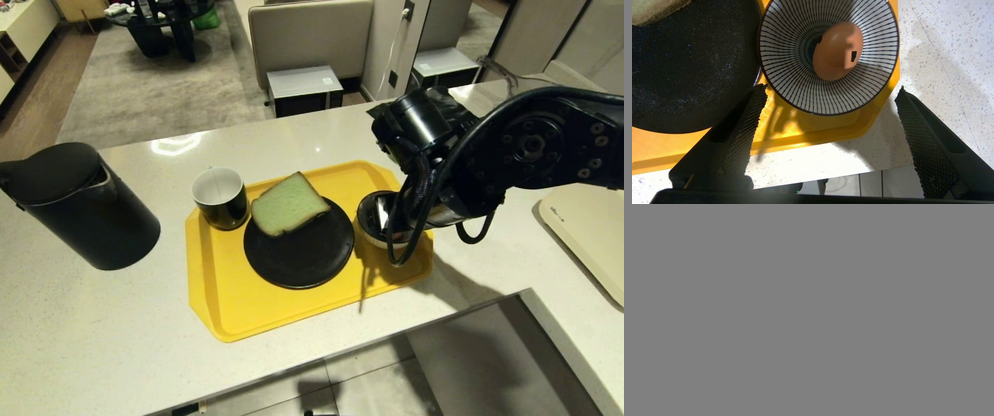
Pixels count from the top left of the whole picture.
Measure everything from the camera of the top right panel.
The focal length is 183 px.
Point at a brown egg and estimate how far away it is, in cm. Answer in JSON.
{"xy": [837, 51], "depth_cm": 16.3}
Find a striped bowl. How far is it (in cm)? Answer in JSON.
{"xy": [790, 70], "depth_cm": 17.9}
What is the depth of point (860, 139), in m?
0.243
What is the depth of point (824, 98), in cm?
17.8
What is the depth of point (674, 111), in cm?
20.2
